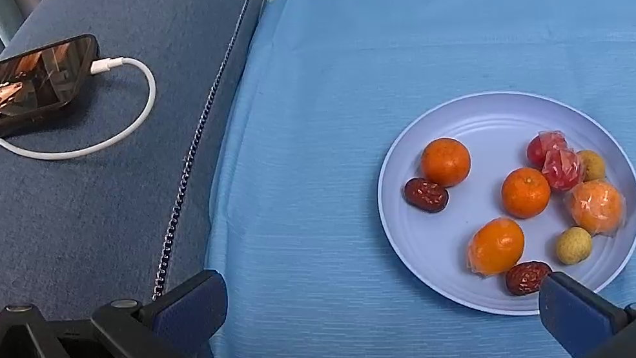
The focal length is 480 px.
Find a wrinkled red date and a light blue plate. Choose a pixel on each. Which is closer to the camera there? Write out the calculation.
Wrinkled red date: pixel (423, 195), depth ≈ 35.6 cm
Light blue plate: pixel (495, 125), depth ≈ 40.4 cm
Depths: 35.6 < 40.4
Closer to the camera: wrinkled red date
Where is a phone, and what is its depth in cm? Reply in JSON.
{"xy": [11, 96], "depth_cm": 24.8}
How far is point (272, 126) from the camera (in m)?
0.432
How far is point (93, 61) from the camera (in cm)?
27.3
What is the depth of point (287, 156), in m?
0.414
